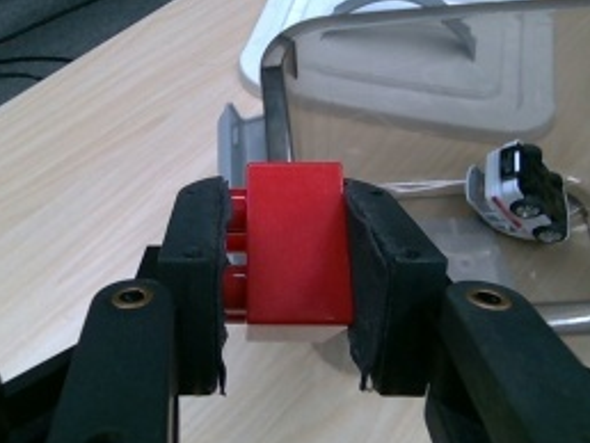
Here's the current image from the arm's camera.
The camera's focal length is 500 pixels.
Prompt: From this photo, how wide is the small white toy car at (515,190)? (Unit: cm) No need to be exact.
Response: 6 cm or so.

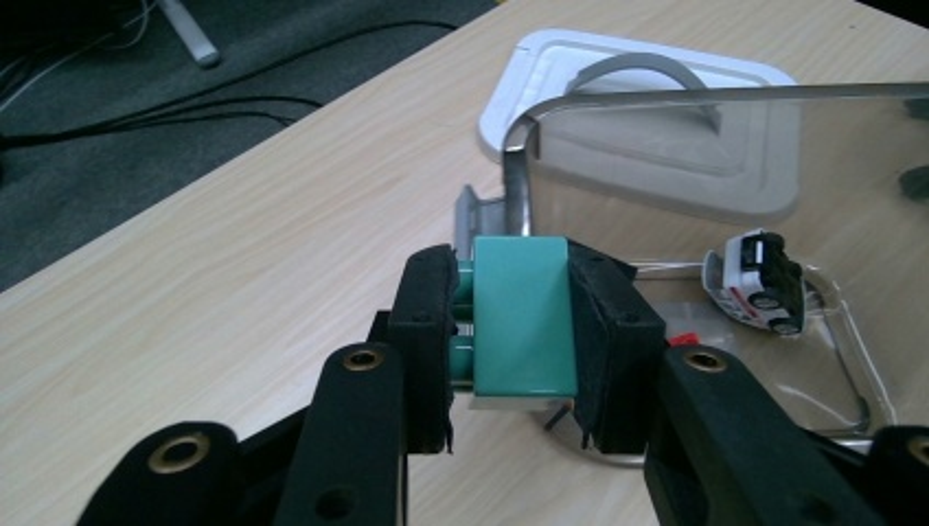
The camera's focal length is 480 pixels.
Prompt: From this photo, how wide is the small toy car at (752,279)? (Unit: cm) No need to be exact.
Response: 6 cm or so.

